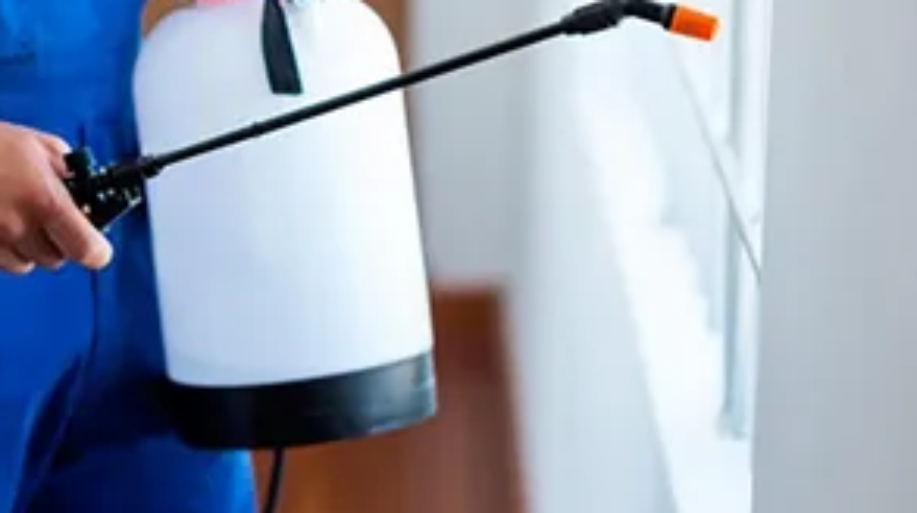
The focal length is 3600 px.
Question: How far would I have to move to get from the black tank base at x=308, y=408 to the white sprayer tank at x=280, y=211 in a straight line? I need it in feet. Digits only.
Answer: 0.4

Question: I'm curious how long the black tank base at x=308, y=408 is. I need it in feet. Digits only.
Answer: 0.6

